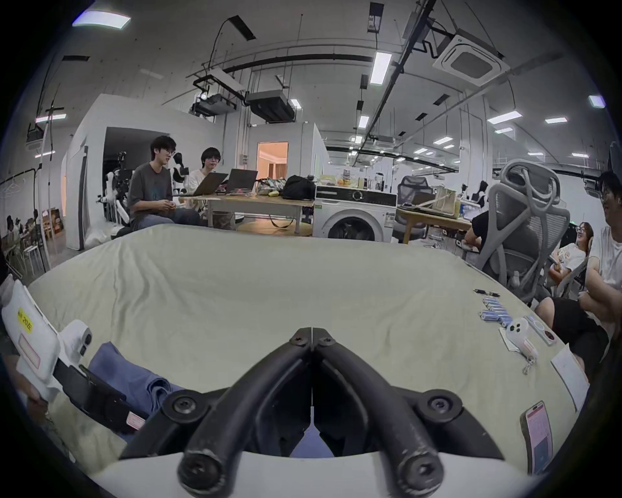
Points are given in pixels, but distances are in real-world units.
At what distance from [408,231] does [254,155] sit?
612.3cm

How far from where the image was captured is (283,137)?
5481mm

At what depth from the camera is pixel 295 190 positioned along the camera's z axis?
3.926ft

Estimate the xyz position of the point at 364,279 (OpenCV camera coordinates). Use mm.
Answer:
(160, 91, 534)

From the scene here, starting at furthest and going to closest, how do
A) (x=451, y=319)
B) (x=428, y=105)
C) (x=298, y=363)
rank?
1. (x=428, y=105)
2. (x=451, y=319)
3. (x=298, y=363)

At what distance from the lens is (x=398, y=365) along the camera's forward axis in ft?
0.790

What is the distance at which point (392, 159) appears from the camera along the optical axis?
272.67 inches

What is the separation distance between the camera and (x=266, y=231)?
1.592 m

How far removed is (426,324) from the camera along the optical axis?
333mm

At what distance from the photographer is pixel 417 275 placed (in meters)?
0.575

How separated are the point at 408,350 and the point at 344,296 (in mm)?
209

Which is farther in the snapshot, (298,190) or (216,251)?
(298,190)

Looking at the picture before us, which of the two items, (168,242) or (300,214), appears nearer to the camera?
(168,242)

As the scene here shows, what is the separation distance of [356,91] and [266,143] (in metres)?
4.073

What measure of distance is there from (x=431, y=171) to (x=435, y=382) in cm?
906.8

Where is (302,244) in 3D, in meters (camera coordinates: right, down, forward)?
(-0.041, -0.023, 0.855)

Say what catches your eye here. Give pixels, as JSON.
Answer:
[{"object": "phone", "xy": [539, 438]}, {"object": "paper slip", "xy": [568, 374]}, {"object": "grey chair", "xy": [525, 228]}, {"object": "pen", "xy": [486, 292]}]

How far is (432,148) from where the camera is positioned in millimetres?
6234
